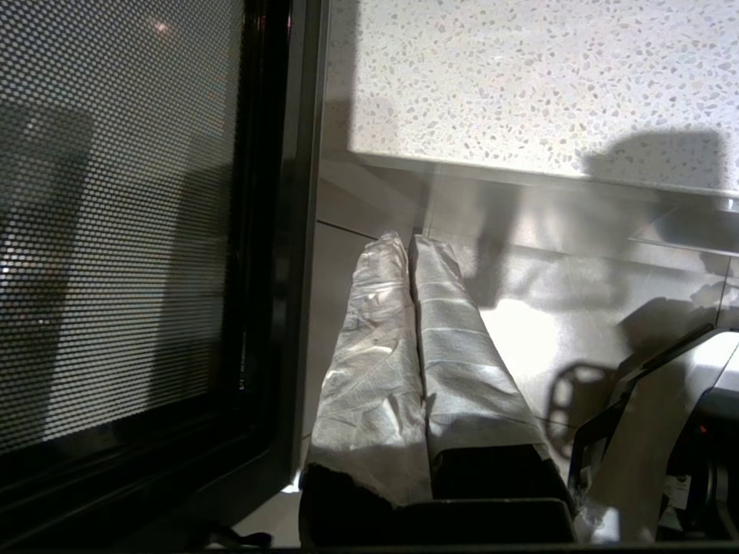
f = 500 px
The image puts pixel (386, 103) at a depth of 12.7 inches.
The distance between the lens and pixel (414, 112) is 12.5 inches.
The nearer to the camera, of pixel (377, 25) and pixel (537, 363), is pixel (377, 25).
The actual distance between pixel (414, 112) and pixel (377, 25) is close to 2.6 inches.
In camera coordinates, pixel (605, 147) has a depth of 11.1 inches.
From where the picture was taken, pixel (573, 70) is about 11.3 inches away.
